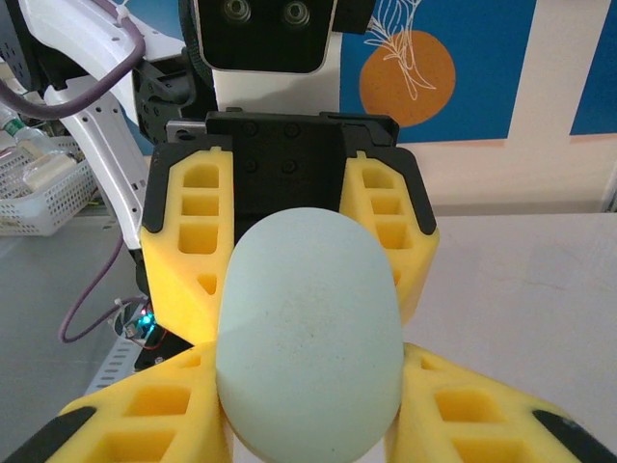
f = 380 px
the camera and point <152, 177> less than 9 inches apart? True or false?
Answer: true
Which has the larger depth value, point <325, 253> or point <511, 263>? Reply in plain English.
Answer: Farther: point <511, 263>
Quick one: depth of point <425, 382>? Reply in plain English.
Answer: Roughly 2.8 inches.
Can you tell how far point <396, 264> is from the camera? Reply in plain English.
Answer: About 4.2 inches from the camera.
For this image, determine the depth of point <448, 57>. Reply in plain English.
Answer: 24.4 inches, roughly.
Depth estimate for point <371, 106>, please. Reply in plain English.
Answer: Point <371, 106> sits about 26.5 inches away.
